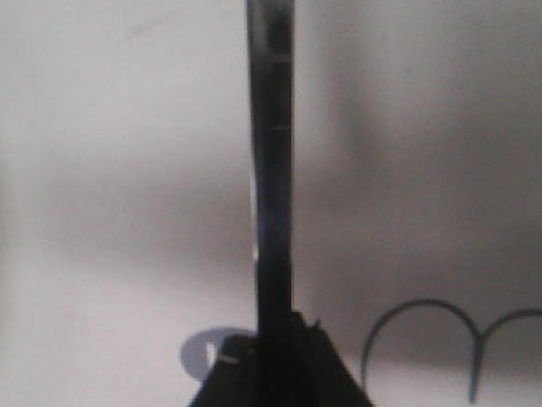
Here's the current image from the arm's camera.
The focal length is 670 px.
### Give me the depth of the point at x=365, y=179.
Approx. 141 millimetres.

### Work out how far the point at x=394, y=88 is from the point at x=163, y=297.
Approx. 70 millimetres.

### When you look at this photo, can you tell me which of the two, the point at x=19, y=258 or the point at x=394, y=88, is positioned farther away from the camera that took it?
The point at x=19, y=258.

### In this picture, how far from the camera is the point at x=334, y=201?
Approx. 143 millimetres.

### Has the point at x=142, y=242 got more than 300 millimetres of space between it and the camera? (Y/N)
N.

### Report the depth value at the point at x=163, y=297.
Approx. 155 millimetres.

### Please compute the straight-line distance between the point at x=142, y=242 and the point at x=334, y=201.
Approx. 45 millimetres.

